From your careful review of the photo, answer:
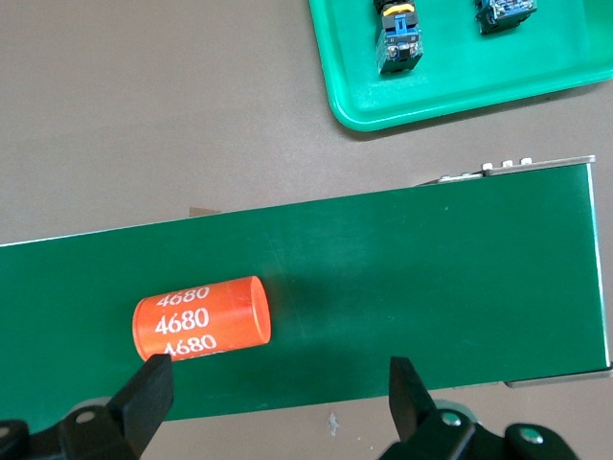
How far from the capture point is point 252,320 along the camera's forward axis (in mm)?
233

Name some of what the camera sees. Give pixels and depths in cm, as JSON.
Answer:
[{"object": "orange cylinder", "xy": [201, 318], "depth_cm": 23.5}]

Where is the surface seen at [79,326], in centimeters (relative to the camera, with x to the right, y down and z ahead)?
(-16.9, 7.0, 27.0)

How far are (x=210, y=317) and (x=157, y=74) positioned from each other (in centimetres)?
23.2

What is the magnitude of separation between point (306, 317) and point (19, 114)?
32.1 centimetres

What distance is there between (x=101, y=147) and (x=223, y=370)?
23.0cm

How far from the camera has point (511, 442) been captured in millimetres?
94

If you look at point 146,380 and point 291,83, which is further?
point 291,83

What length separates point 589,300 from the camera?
10.44 inches

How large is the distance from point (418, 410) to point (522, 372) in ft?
0.655

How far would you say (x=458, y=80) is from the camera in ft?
1.062

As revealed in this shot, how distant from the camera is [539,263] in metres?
0.264

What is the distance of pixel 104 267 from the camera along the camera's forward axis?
10.53 inches

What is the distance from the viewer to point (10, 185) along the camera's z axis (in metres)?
0.341

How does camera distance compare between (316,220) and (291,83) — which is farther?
(291,83)

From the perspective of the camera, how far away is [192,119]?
1.094ft

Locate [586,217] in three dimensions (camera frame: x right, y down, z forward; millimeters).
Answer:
(199, -10, 263)

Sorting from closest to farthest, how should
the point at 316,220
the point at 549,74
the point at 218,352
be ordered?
the point at 218,352 < the point at 316,220 < the point at 549,74
